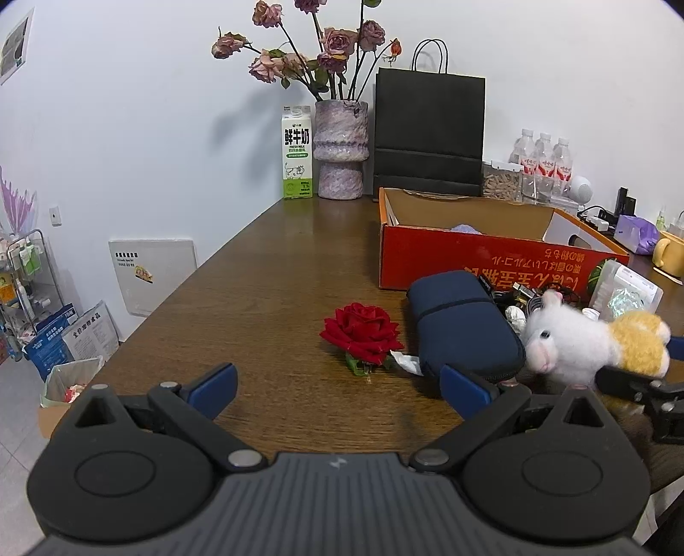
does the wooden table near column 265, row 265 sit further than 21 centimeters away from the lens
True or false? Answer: true
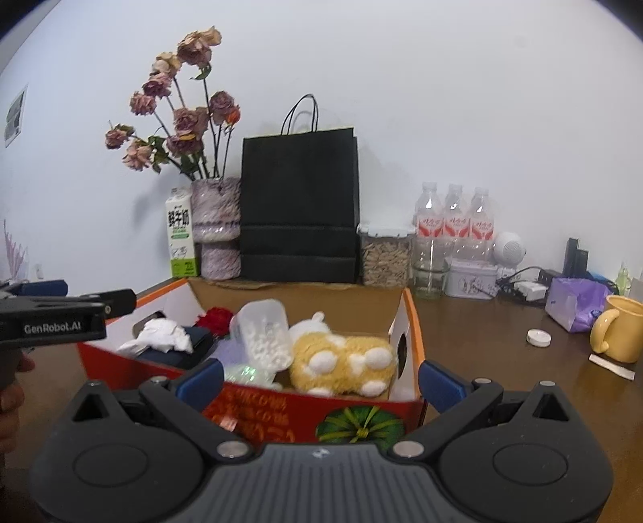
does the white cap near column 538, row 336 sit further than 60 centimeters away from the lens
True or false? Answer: false
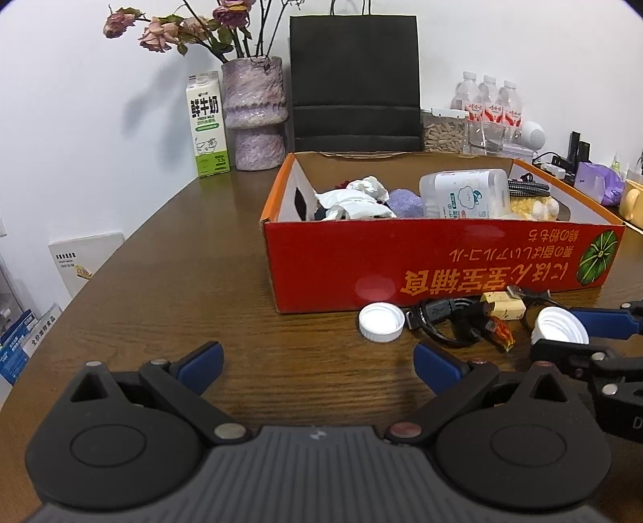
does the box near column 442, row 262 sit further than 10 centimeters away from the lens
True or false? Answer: true
